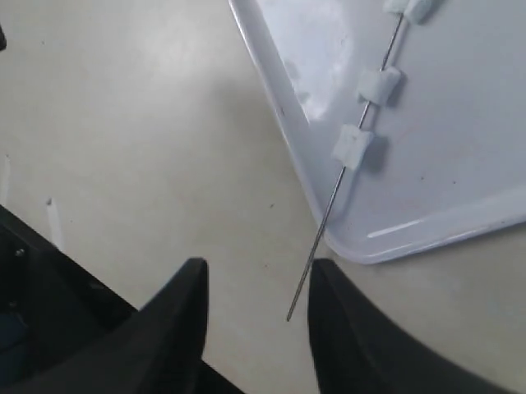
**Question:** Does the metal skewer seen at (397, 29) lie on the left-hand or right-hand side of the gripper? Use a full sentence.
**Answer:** Measured against the claw, the metal skewer seen at (397, 29) lies right.

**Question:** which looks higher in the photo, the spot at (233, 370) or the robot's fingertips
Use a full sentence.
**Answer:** In the photo, the robot's fingertips appear higher than the spot at (233, 370).

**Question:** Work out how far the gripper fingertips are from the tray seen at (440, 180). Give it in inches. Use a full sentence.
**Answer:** From the fingertips, the distance to the tray seen at (440, 180) comes to 6.7 inches.

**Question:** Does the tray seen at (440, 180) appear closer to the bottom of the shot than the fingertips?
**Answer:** No.

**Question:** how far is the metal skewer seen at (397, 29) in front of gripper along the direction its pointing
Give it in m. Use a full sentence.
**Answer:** To be level with the metal skewer seen at (397, 29), the gripper must still advance 0.171 meters.

